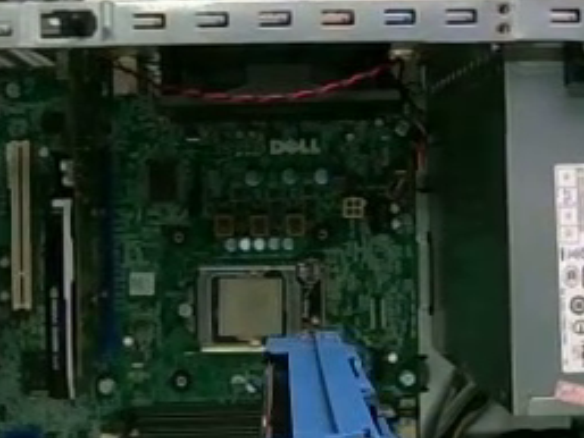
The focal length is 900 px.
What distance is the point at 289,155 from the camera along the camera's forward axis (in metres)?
0.468

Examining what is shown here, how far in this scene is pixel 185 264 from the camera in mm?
466

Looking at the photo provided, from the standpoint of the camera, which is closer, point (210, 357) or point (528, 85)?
point (528, 85)

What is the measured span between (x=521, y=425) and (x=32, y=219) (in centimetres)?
27.9

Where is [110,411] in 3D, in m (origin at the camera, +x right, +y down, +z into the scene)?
(-0.094, 0.099, 0.465)

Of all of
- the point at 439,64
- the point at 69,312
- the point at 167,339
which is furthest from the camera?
the point at 167,339

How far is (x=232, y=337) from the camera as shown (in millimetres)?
463

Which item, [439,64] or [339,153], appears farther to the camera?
[339,153]

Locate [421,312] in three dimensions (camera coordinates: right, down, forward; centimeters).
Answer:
(6.8, 4.9, 48.0)

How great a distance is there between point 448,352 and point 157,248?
15.6 centimetres

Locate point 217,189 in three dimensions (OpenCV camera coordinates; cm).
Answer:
(-3.9, -1.6, 46.6)

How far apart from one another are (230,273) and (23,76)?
0.148 metres

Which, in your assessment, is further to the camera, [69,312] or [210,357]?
[210,357]

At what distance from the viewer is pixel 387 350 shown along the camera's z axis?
47.1 centimetres

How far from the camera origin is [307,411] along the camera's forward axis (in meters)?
0.177

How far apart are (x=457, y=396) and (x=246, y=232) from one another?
13.9cm

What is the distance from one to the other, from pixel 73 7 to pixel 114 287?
190 mm

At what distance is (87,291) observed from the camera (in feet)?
1.329

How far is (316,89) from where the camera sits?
12.73 inches

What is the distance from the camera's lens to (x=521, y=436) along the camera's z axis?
0.483 meters

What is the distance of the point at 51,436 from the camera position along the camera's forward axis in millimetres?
462

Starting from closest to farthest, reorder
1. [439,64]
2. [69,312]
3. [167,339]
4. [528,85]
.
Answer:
[528,85] → [69,312] → [439,64] → [167,339]

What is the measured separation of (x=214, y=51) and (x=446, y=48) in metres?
0.137
